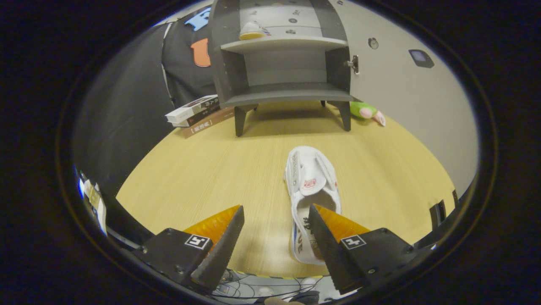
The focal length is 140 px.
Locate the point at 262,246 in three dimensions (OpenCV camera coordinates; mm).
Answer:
(-17, 141, 154)

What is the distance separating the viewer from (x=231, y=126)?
0.51m

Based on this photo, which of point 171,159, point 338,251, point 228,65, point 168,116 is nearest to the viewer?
point 338,251

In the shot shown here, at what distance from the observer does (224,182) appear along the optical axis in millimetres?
270

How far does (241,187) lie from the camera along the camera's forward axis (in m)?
0.25

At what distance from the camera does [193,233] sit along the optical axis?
0.258 ft

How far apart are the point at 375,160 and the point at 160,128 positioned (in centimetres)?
116.0

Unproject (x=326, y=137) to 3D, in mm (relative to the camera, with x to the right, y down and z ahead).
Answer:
(147, -68, 377)

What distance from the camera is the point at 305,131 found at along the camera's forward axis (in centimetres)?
41.9

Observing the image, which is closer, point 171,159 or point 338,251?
point 338,251

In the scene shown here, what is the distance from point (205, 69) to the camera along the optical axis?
592 mm

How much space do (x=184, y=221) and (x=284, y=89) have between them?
467mm

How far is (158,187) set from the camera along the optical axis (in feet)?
0.87

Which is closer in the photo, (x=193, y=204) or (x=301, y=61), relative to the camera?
(x=193, y=204)

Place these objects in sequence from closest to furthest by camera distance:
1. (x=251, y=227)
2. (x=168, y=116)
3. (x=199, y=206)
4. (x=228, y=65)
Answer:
(x=251, y=227)
(x=199, y=206)
(x=228, y=65)
(x=168, y=116)

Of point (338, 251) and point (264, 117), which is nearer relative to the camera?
point (338, 251)

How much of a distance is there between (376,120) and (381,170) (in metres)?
0.38

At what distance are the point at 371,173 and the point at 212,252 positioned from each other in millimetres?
300

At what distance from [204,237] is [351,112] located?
0.57 metres

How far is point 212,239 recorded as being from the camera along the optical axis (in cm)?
7.8

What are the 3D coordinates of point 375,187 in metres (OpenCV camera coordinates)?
(0.191, 0.064, 0.207)

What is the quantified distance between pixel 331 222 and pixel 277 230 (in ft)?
0.34

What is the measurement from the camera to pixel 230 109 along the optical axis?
57.2 cm
